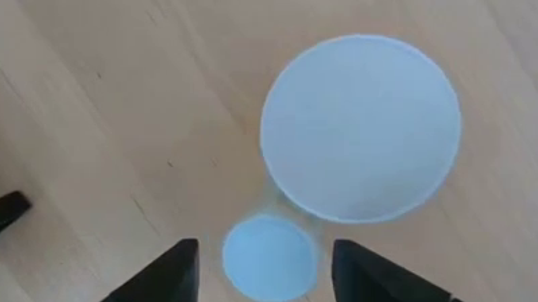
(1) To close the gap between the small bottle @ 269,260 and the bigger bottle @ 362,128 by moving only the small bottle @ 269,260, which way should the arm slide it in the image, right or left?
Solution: Right
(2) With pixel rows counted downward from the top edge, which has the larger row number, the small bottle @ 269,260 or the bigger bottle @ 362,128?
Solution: The small bottle
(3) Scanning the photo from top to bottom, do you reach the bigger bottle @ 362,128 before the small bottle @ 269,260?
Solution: Yes
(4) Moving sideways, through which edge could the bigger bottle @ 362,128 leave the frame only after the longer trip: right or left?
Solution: Left
